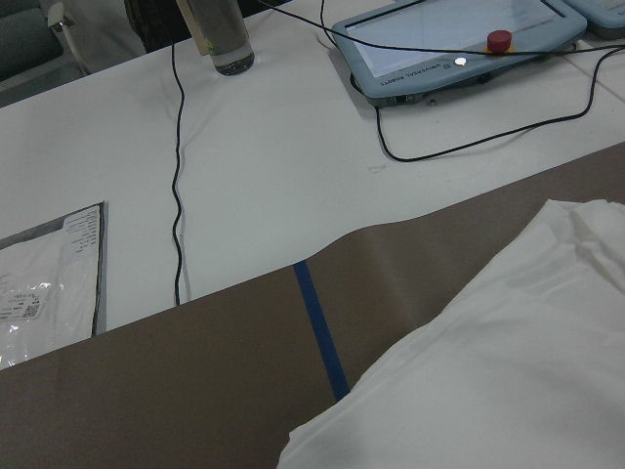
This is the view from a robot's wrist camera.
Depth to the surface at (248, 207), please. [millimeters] 547 mm
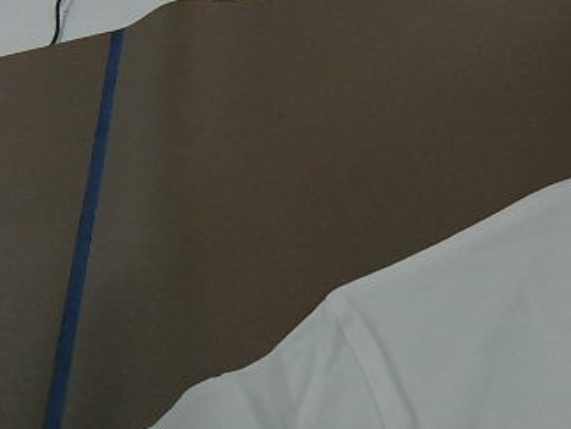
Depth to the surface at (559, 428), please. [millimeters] 339 mm
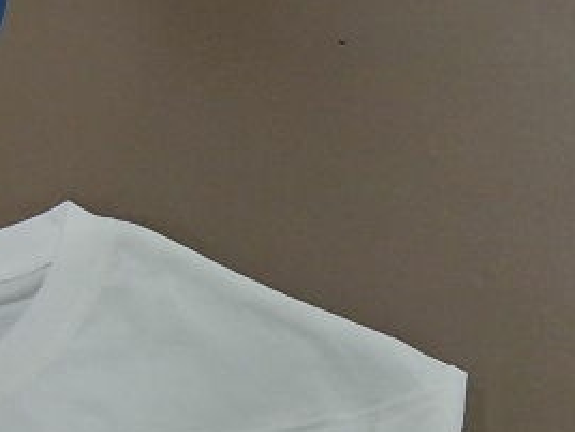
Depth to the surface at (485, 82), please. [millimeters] 495 mm
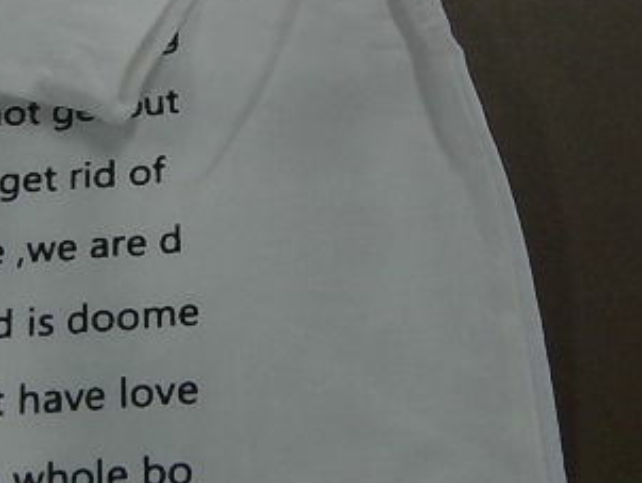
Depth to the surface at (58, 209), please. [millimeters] 302 mm
